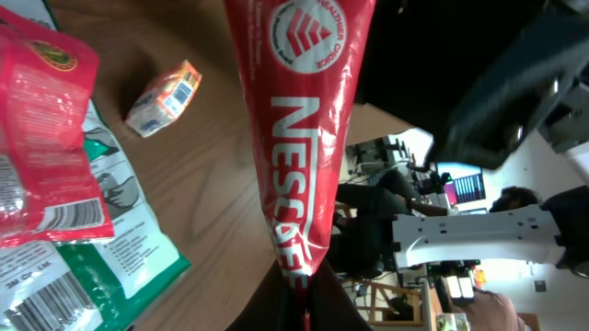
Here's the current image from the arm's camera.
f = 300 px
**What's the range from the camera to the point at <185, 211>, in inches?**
Approximately 12.8 in.

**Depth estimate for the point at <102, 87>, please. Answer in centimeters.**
Looks like 27.2 cm.

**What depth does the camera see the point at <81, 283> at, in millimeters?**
Maybe 206 mm.

